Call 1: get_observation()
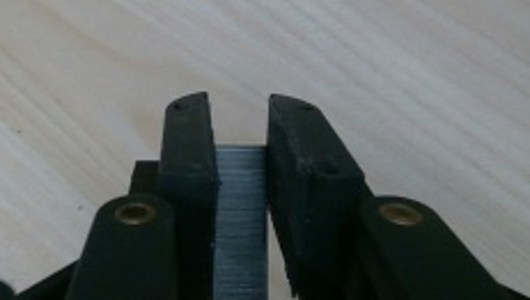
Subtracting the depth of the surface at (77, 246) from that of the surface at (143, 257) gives -10.0cm.
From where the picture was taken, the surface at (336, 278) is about 8.1cm away.
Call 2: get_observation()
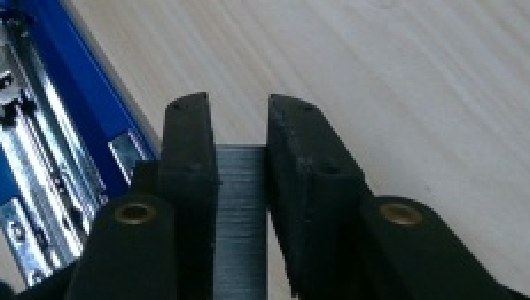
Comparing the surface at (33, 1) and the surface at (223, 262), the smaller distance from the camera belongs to the surface at (223, 262).
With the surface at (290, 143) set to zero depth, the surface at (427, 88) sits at 9.4cm.
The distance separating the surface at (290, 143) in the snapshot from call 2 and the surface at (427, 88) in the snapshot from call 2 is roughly 10.9cm.
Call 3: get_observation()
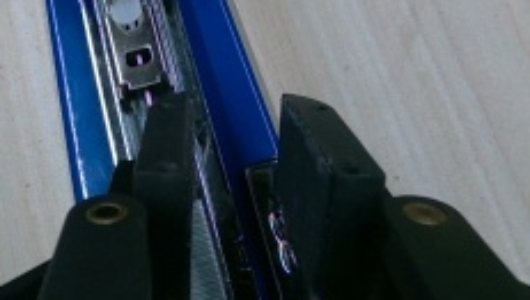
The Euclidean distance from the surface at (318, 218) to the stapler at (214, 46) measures 7.1cm.
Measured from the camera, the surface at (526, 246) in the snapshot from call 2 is 17.0cm away.
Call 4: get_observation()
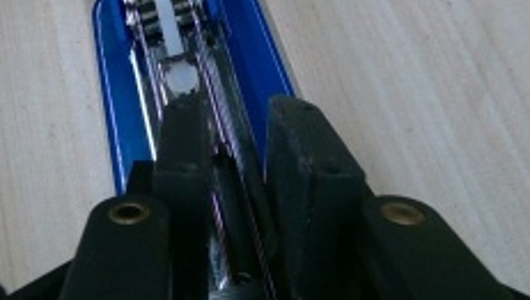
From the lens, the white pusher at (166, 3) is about 11.9cm away.
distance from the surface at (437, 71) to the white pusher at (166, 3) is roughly 7.8cm
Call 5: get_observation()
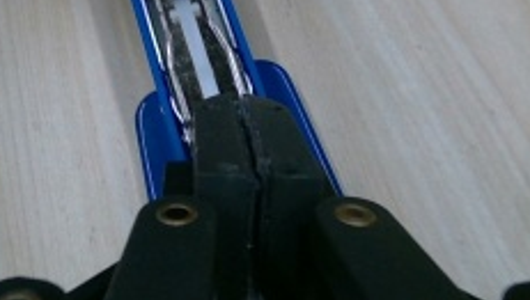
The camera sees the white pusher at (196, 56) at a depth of 11.2cm.
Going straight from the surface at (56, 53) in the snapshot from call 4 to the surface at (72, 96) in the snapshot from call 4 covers 1.6cm.
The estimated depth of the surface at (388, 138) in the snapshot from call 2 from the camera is 17.6cm.
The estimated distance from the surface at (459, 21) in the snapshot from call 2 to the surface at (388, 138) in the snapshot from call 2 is 5.0cm.
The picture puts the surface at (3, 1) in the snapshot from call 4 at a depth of 15.4cm.
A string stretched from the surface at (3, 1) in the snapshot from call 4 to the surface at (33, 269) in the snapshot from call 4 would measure 8.8cm.
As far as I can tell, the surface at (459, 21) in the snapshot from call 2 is 18.3cm from the camera.
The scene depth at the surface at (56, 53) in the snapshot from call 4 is 15.0cm.
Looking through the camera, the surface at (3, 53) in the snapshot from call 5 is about 16.2cm away.
